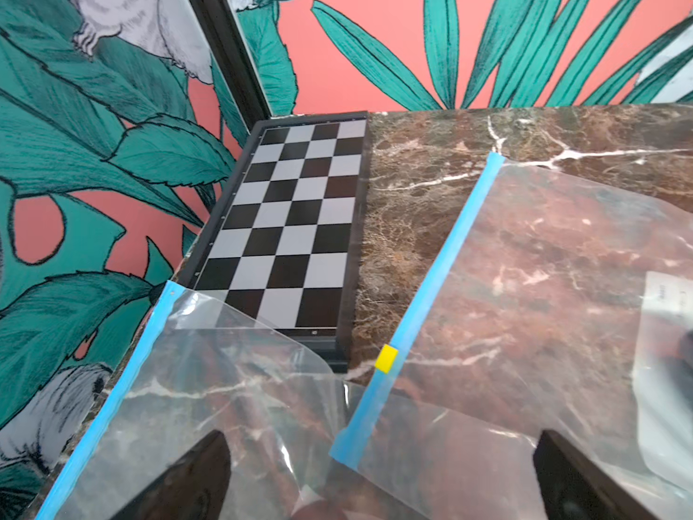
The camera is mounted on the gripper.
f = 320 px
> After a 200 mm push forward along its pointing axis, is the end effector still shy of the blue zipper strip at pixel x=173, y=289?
Nope
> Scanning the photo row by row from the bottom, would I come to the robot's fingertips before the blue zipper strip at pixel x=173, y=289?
Yep
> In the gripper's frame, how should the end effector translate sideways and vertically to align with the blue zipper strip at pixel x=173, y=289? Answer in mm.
left 139, then down 21
